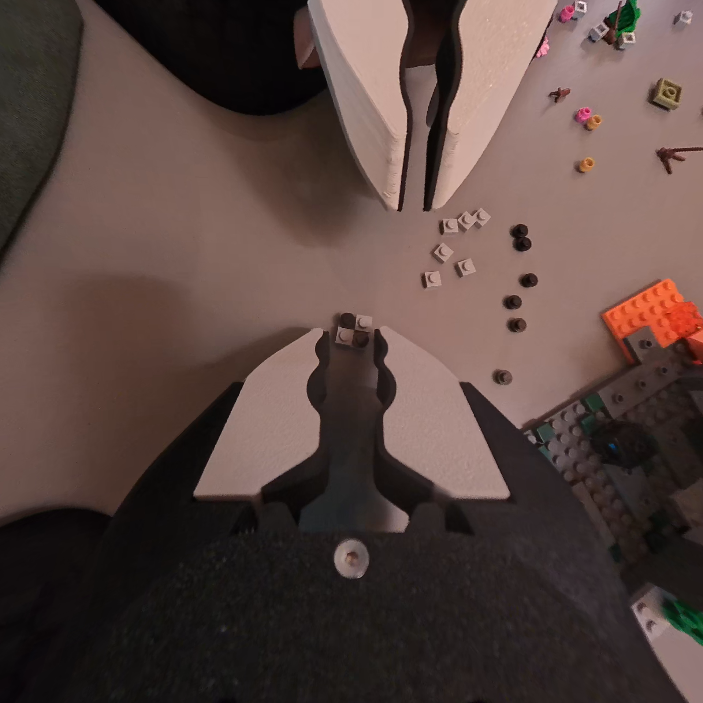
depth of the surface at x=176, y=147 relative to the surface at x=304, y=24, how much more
5.9 cm
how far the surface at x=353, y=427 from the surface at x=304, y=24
15.3 cm
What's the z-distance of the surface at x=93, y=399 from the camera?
13.4 cm
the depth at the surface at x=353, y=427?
14.5 cm
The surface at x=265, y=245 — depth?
15.3 cm
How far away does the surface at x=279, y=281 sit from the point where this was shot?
15.1 cm
